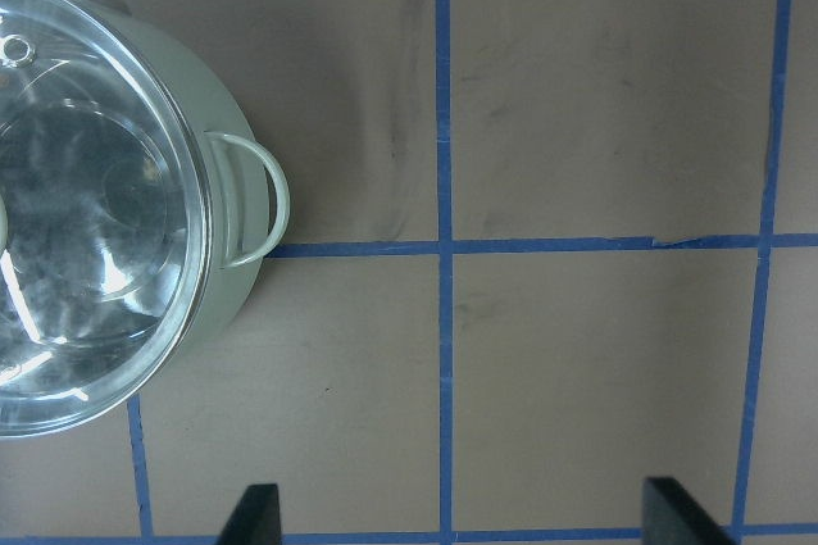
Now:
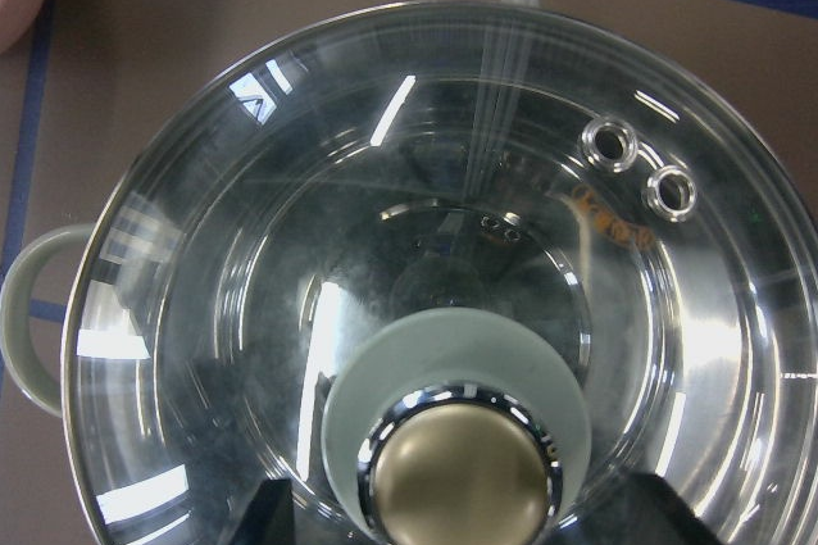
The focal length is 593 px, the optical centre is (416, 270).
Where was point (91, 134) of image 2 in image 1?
out of view
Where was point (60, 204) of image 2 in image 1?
out of view
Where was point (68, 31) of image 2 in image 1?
out of view
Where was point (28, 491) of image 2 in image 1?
out of view
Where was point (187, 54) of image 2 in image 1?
out of view
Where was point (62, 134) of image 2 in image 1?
out of view
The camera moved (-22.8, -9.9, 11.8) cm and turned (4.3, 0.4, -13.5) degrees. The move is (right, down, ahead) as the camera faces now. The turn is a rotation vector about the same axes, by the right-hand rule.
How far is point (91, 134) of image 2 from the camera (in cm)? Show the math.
Same point in image 1: out of view, so can't triangulate
Depth: about 30.9 cm
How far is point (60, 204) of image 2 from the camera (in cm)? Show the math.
Same point in image 1: out of view, so can't triangulate
Depth: about 31.3 cm
